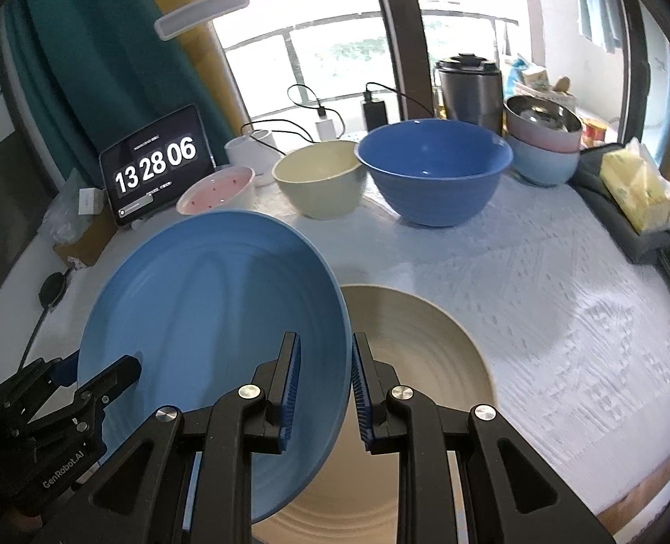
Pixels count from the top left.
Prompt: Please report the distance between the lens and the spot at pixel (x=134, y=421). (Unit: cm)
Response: 12.7 cm

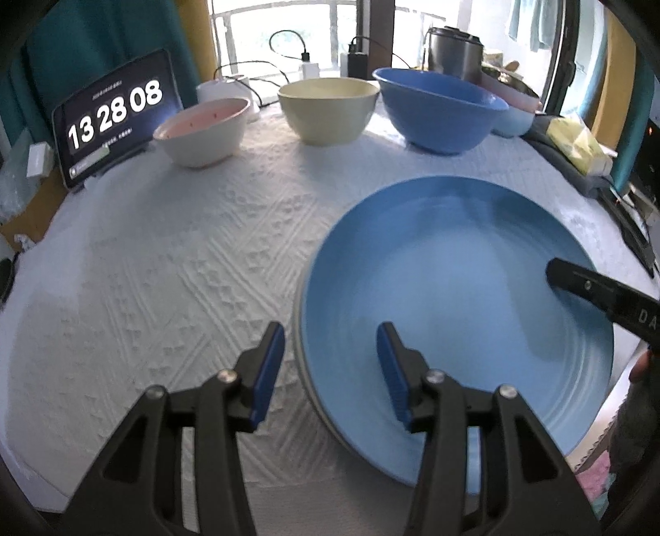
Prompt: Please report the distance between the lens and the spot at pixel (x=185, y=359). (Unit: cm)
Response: 12.9 cm

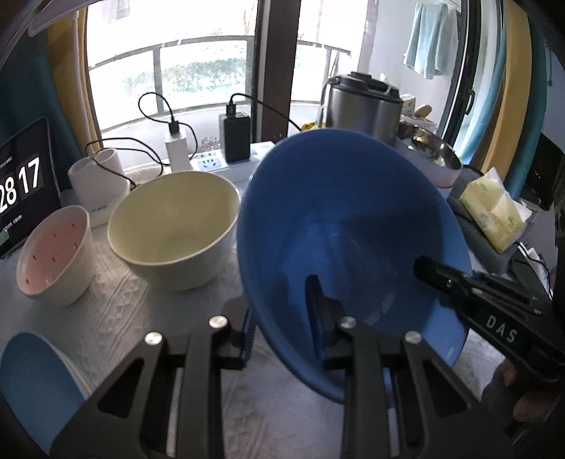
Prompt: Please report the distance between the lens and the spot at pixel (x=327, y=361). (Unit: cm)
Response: 6.5 cm

